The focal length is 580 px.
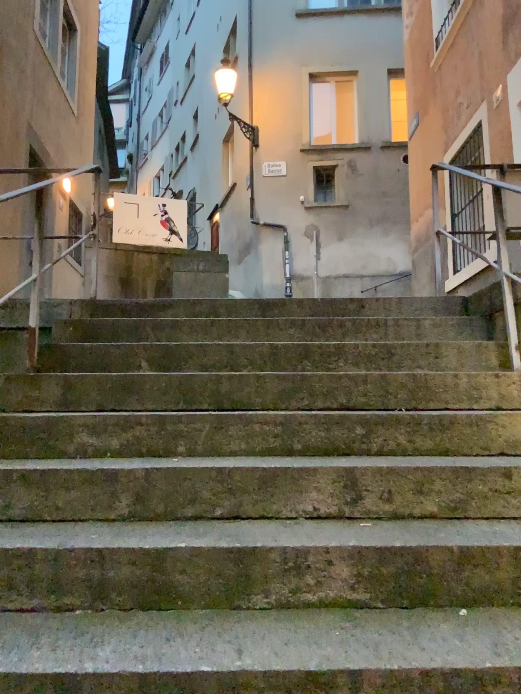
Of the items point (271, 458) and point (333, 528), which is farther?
point (271, 458)

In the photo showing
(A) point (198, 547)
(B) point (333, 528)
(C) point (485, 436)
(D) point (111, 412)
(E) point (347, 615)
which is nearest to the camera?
(E) point (347, 615)

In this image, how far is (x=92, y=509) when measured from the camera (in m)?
1.79

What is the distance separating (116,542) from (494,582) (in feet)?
3.24

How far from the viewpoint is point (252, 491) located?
1.83 metres

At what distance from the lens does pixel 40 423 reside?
7.26ft

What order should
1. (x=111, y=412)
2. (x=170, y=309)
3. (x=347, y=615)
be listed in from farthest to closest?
(x=170, y=309)
(x=111, y=412)
(x=347, y=615)

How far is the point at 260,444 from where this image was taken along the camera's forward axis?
2.08 m

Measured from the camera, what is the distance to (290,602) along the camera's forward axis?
1.47 m

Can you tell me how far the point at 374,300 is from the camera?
339 cm

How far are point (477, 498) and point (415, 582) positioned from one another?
1.44ft

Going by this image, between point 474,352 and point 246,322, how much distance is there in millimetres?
1252

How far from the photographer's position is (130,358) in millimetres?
2852

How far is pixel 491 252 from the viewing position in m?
3.50

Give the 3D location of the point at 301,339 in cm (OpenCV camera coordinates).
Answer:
(22, 0, 308)

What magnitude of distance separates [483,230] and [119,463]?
111 inches

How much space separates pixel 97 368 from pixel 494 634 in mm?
1998

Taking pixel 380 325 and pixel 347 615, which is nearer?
pixel 347 615

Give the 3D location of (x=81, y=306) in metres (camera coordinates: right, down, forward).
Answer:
(-1.12, -0.21, 3.63)

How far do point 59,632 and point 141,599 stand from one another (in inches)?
8.4

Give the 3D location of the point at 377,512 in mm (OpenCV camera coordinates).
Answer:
(369, 541, 1801)

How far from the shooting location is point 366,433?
214cm
